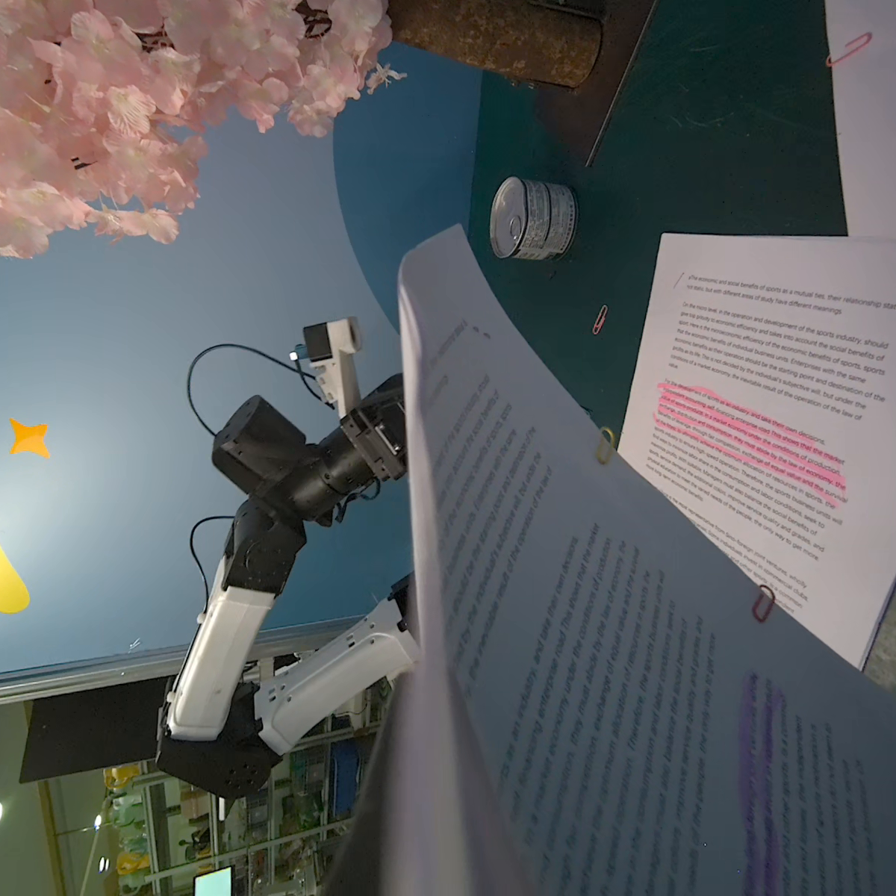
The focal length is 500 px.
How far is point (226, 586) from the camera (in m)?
0.499
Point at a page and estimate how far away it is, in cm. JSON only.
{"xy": [695, 754], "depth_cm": 12.4}
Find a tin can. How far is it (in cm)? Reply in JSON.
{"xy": [536, 210], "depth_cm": 50.8}
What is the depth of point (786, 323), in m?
0.321
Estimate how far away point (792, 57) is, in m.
0.314
